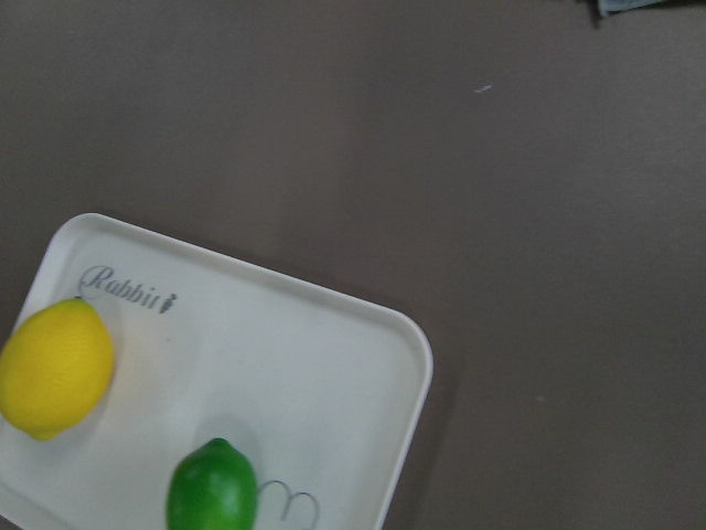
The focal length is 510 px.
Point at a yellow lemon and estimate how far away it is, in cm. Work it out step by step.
Position in the image: (57, 361)
Edges: (17, 331), (93, 407)
Size in pixels = √((93 - 17)² + (407 - 331)²) = 107 px
Physical size ≈ 6.9 cm
Depth = focal length · physical size / size in pixels = 510 · 6.9 / 107 = 32.9 cm
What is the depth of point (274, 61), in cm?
38.5
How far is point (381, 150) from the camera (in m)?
0.347
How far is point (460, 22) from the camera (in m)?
0.349
